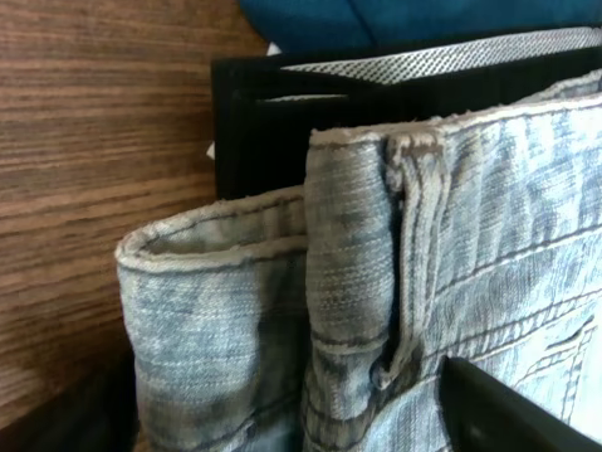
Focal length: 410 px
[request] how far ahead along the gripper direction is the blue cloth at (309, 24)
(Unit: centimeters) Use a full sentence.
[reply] Measured along the approach axis, the fingertips are short of the blue cloth at (309, 24) by 5.1 cm.
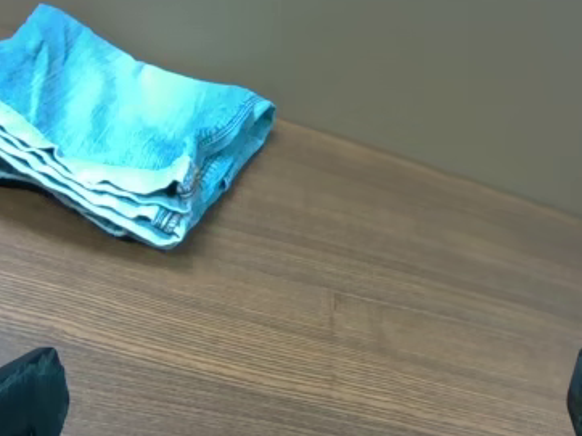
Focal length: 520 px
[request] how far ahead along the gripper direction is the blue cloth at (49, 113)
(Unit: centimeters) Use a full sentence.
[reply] Measured along the approach axis, the fingertips are short of the blue cloth at (49, 113) by 30.8 cm.
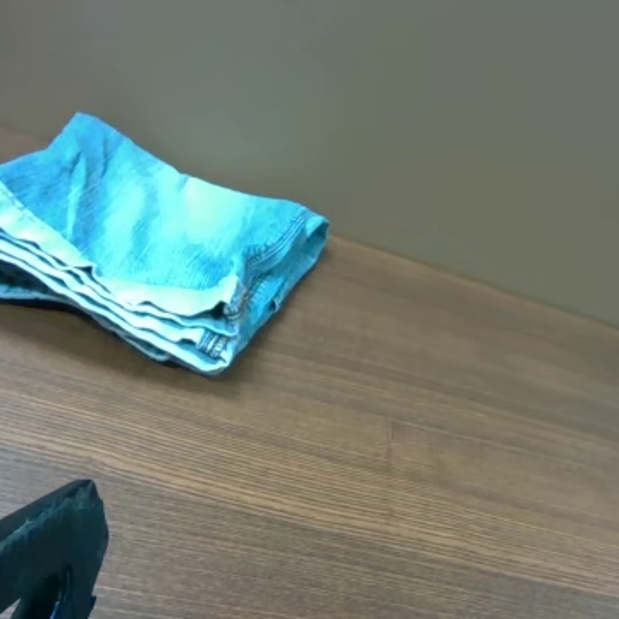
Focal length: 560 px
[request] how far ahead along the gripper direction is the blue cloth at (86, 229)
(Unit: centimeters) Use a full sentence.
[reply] Measured along the approach axis, the fingertips are short of the blue cloth at (86, 229) by 30.5 cm.
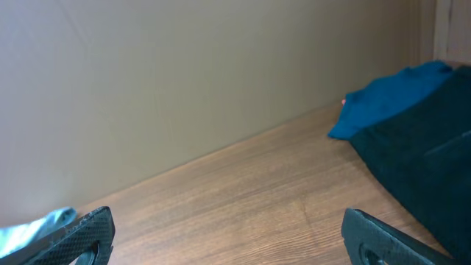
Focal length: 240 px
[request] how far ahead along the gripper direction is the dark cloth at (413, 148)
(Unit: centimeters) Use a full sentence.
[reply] Measured along the approach axis, the fingertips are short of the dark cloth at (413, 148) by 23.1 cm.
